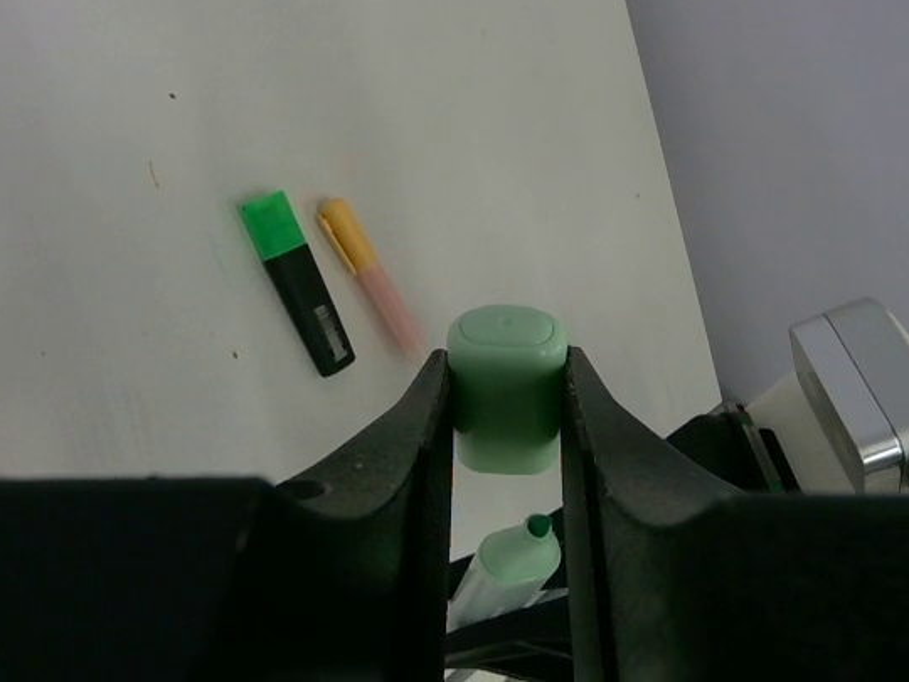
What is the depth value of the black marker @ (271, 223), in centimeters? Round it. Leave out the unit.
35
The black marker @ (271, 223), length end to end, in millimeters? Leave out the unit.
103
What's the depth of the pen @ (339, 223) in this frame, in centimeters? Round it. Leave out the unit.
38
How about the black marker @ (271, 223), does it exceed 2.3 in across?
No.
